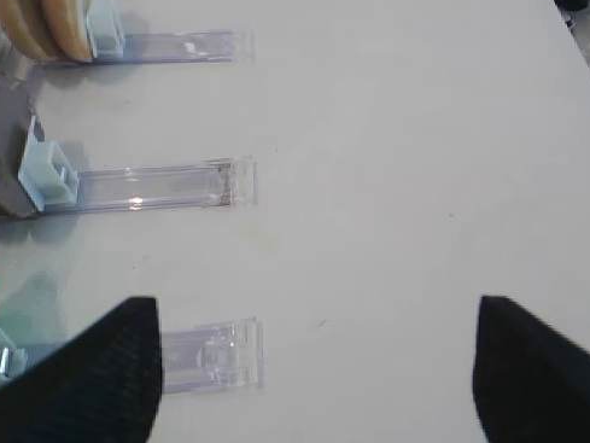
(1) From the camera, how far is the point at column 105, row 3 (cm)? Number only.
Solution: 46.3
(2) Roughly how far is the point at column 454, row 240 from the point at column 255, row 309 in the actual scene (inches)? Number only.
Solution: 5.3
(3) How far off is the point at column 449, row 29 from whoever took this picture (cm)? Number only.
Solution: 50.2
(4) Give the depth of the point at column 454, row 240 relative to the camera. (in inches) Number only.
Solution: 14.9
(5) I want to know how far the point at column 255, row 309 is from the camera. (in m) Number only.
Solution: 0.353
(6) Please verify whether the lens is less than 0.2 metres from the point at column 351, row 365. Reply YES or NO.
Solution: NO
